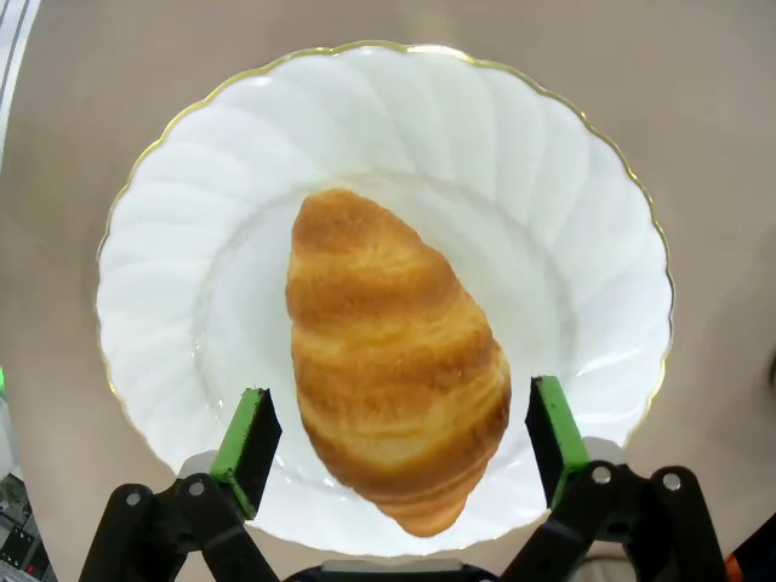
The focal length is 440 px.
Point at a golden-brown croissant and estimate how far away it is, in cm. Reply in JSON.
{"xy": [394, 365], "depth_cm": 11.6}
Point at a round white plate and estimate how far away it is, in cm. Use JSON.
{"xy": [546, 182], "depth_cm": 12.5}
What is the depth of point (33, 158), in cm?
13.2
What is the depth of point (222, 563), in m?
0.07
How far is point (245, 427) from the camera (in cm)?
11.5
